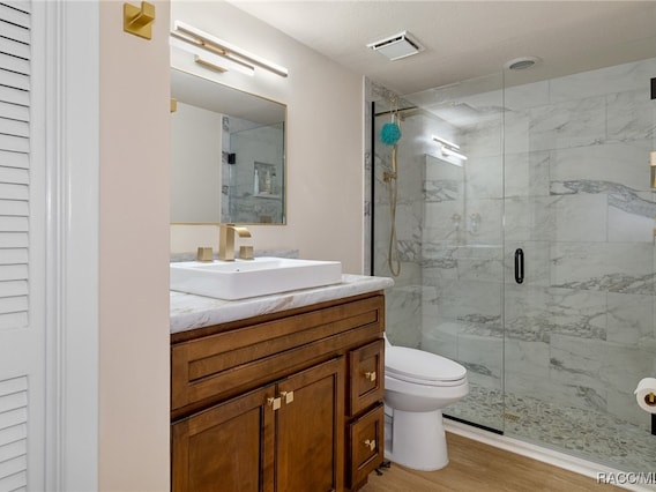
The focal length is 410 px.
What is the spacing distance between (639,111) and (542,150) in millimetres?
567

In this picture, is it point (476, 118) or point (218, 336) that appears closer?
point (218, 336)

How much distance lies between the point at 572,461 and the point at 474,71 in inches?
92.7

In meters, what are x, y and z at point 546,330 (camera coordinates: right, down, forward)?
(1.56, 0.61, 2.97)

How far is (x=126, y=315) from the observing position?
2.50 feet

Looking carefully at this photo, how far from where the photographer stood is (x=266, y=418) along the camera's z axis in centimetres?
127

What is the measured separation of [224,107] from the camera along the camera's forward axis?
1883 millimetres

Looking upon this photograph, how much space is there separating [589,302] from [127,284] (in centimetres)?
301

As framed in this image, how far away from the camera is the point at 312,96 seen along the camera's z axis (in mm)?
2342

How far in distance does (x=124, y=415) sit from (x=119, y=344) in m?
0.14

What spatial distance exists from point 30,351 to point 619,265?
317 cm

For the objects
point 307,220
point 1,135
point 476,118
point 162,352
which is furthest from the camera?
point 476,118

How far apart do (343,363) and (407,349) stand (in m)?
0.91

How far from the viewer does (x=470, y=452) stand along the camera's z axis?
2.28m

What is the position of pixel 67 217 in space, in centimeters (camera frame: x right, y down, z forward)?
(-45, -5, 68)

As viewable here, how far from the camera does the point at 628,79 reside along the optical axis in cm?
267

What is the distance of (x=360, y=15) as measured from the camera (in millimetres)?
1970

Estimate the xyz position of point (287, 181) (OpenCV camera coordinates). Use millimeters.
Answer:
(-221, -343, 2179)

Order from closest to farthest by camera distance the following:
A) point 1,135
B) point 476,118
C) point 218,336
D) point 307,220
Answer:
point 1,135
point 218,336
point 307,220
point 476,118

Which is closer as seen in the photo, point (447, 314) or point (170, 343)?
point (170, 343)

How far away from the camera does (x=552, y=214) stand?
2959mm

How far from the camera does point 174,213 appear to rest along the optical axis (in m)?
1.70

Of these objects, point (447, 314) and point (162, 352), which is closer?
point (162, 352)
